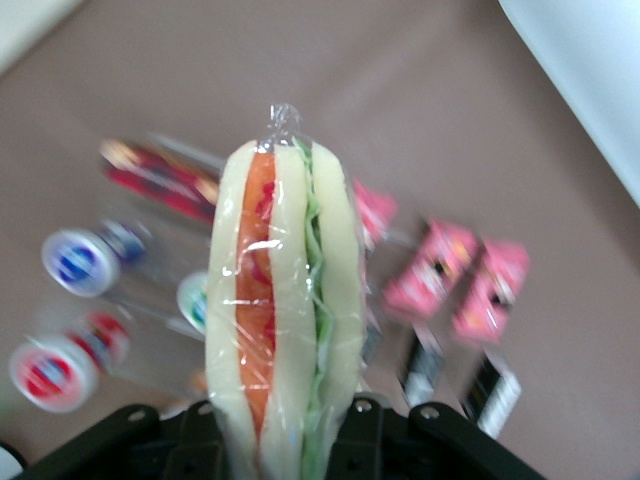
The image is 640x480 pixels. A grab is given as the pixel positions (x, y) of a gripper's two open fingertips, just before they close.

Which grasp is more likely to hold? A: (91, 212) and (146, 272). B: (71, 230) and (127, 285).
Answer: B

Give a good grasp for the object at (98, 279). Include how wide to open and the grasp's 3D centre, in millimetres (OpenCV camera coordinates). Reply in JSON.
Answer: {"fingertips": [[78, 223], [115, 296]], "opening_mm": 83, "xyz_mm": [-234, 21, 394]}

